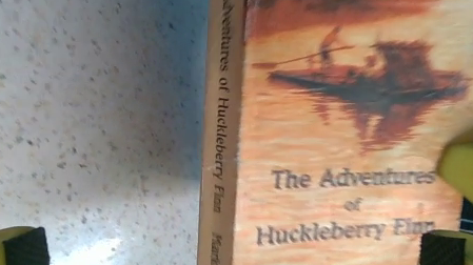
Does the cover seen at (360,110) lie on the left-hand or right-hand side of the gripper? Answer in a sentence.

The side of the gripper that the cover seen at (360,110) is on is the right.

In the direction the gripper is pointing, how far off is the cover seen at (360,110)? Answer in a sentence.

Looking down the gripper's axis, the fingertips are behind the cover seen at (360,110) by 77 millimeters.

